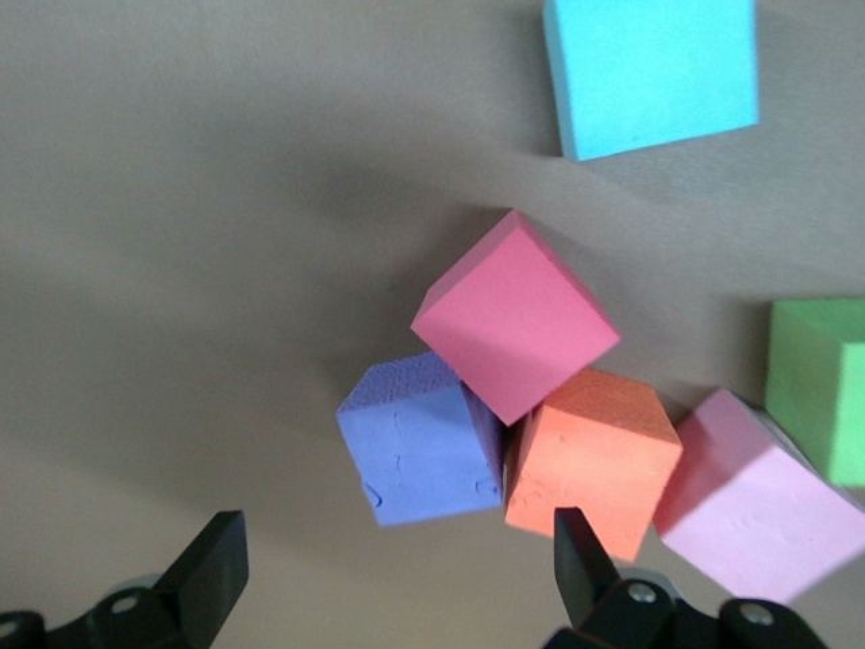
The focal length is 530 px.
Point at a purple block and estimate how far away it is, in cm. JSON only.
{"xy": [422, 438], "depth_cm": 22.3}
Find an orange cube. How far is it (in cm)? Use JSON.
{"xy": [596, 449], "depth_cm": 21.2}
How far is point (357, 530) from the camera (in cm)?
32.0
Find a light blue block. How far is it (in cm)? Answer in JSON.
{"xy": [650, 73], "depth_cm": 17.2}
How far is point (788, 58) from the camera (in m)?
0.21
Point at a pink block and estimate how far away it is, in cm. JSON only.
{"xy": [746, 513], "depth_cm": 21.1}
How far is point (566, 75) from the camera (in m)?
0.18
